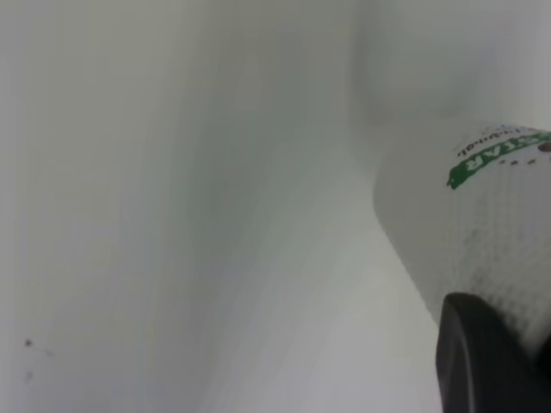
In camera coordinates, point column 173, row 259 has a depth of 31.3 cm.
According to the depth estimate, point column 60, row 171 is 30.5 cm from the camera.
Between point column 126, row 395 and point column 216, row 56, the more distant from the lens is point column 126, row 395.
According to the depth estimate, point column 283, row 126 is 28.9 cm from the camera.
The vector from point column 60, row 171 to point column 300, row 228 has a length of 14.1 cm.
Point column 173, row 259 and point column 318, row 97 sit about 12.7 cm from each other.
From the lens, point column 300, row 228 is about 30.3 cm away.
